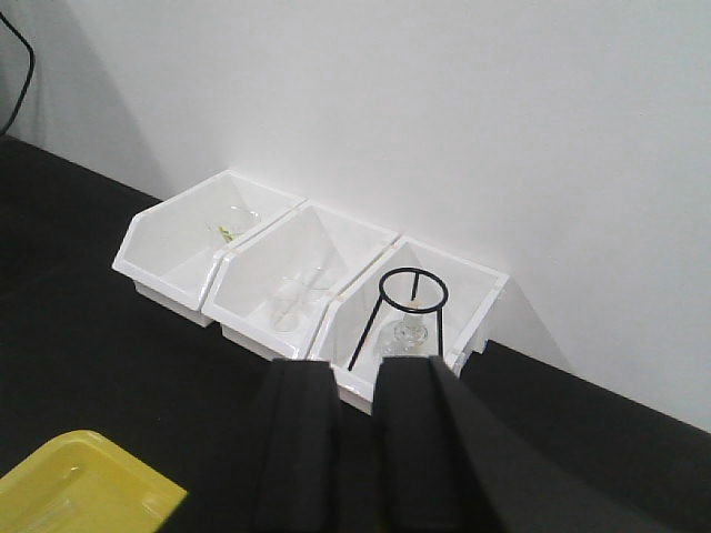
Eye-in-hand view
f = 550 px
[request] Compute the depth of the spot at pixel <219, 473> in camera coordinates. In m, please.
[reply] 0.08 m.
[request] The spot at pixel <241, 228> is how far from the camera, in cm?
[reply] 87 cm.
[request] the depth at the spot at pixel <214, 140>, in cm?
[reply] 86 cm.
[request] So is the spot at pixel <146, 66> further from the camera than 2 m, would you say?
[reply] No.
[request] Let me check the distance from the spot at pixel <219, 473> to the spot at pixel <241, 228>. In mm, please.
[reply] 813 mm.
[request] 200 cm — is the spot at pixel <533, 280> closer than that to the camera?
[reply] Yes.
